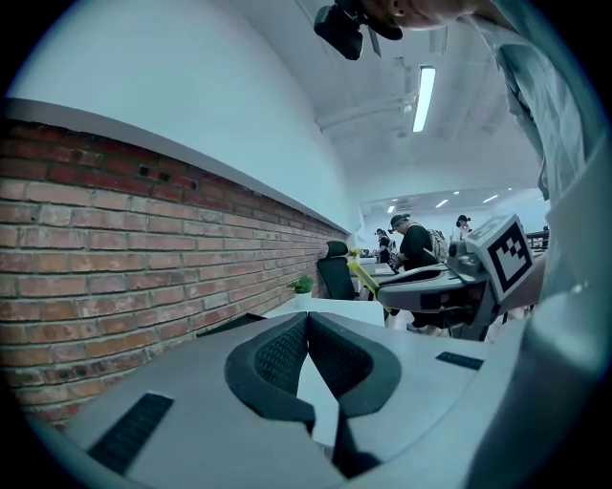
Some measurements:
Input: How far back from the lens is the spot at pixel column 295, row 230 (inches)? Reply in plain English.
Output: In camera coordinates, the spot at pixel column 295, row 230 has a depth of 47.3 in.
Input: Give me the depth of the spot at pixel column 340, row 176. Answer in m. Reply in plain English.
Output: In camera coordinates, the spot at pixel column 340, row 176 has a depth of 2.689 m.
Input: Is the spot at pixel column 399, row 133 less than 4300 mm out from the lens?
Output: yes
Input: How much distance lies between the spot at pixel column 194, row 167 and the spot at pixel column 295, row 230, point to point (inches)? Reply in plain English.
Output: Measured point to point, the spot at pixel column 194, row 167 and the spot at pixel column 295, row 230 are 33.5 in apart.
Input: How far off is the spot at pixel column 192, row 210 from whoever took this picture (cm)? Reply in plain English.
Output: In this image, the depth of the spot at pixel column 192, row 210 is roughly 46.9 cm.
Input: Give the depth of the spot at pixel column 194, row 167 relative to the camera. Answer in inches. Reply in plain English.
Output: Seen from the camera, the spot at pixel column 194, row 167 lies at a depth of 18.5 in.
